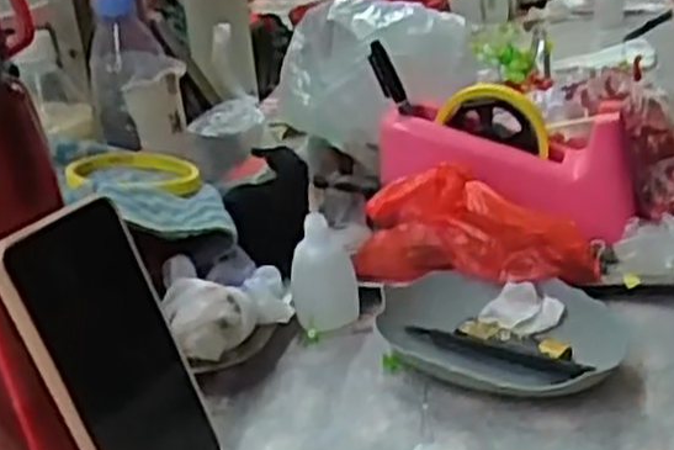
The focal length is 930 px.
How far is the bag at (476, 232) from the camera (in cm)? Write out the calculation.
Edges: (353, 258), (601, 258)
Physical size ≈ 17.3 cm
Size in pixels = 601 - 353 = 248 px
Distance = focal length × physical size / size in pixels = 930 × 17.3 / 248 = 64.9 cm
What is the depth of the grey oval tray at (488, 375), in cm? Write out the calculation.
Edges: (375, 327), (628, 346)
Physical size ≈ 16.5 cm
Size in pixels = √((628 - 375)² + (346 - 327)²) = 254 px
Distance = focal length × physical size / size in pixels = 930 × 16.5 / 254 = 60.4 cm
